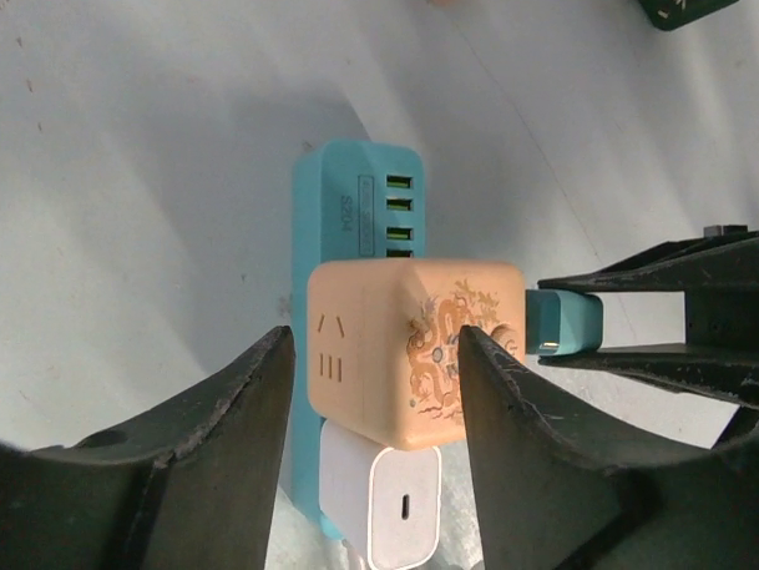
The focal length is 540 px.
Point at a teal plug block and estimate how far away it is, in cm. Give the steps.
Pixel: (565, 313)
Edges: (564, 291), (564, 354)
Span in pixels = 354 - 291 = 63 px
Actual span: about 2.6 cm
Depth = focal length * actual span / span in pixels = 540 * 2.6 / 63 = 22.3 cm
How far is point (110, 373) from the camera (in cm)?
19.8
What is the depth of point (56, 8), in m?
0.192
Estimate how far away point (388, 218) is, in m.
0.221
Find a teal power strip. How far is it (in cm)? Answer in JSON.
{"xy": [355, 177], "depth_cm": 21.4}
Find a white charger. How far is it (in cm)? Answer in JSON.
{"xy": [378, 495], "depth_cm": 16.8}
